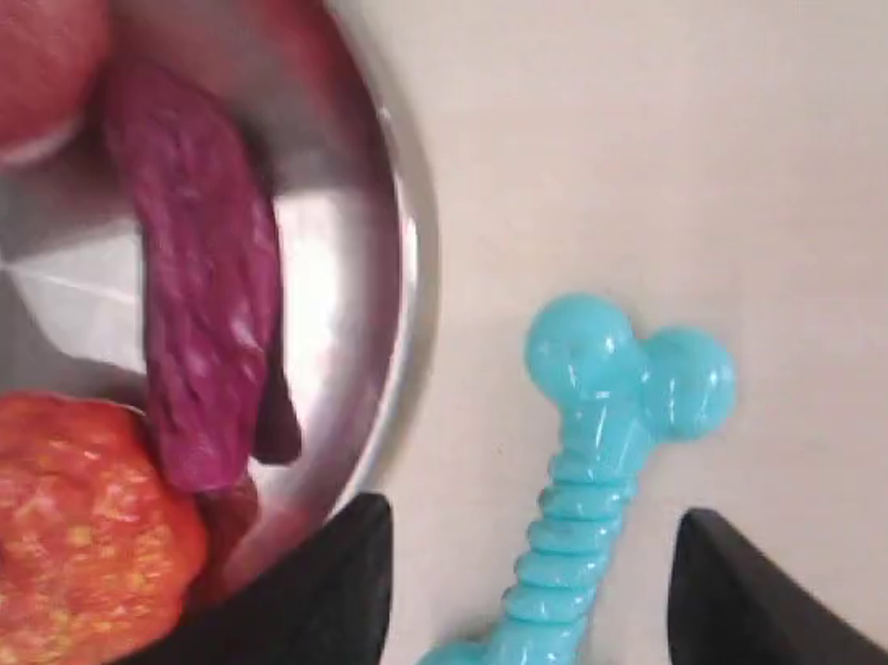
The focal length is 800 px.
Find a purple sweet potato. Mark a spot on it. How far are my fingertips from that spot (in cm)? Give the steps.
Where the fingertips would meet: at (526, 583), depth ≈ 12.0 cm
Purple sweet potato: at (194, 276), depth ≈ 21.8 cm
Forward = object depth − fingertip depth = 21.8 − 12.0 = 9.8 cm
Right of the fingertips ≈ -8.8 cm
Down from the fingertips ≈ -5.6 cm
Straight-line distance = √(forward² + right² + down²) = √(9.8² + (-8.8)² + (-5.6)²) = 14.3 cm
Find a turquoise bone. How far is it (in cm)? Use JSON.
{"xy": [571, 548], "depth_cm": 22.6}
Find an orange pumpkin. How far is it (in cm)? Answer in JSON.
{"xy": [70, 548], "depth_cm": 20.3}
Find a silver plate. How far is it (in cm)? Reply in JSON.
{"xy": [396, 243], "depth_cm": 24.4}
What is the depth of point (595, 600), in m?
0.247
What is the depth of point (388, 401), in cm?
24.8
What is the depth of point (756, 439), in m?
0.247
